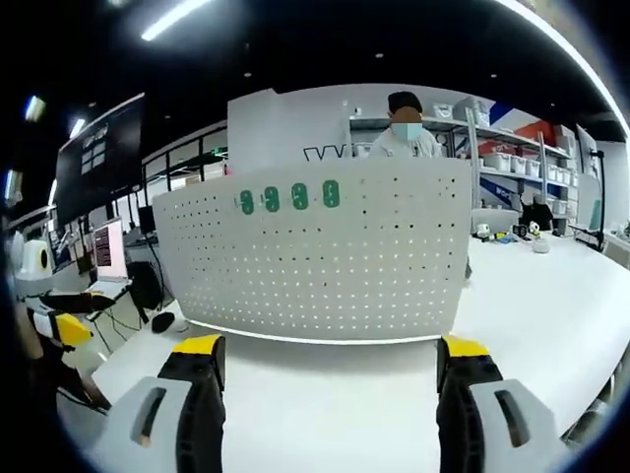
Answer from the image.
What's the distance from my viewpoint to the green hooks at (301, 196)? Depth: 337 mm.
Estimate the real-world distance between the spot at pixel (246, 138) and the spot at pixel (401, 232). Approximately 2927 mm.
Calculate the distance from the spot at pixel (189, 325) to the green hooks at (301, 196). I'd say 502 mm.
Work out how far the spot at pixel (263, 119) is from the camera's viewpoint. About 2470 mm from the camera.
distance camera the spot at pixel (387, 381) Roughly 302 mm.
